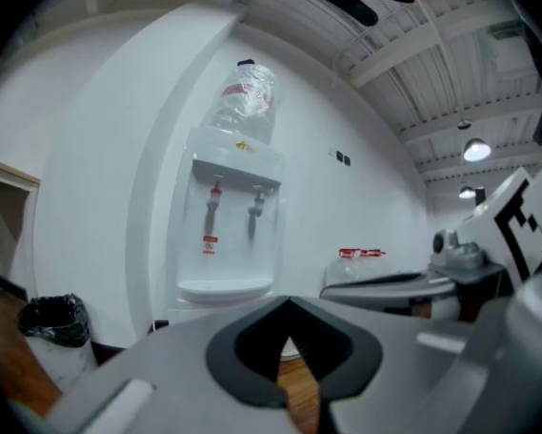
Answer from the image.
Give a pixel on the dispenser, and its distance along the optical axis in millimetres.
(226, 228), 351 mm
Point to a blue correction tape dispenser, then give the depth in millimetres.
not in frame
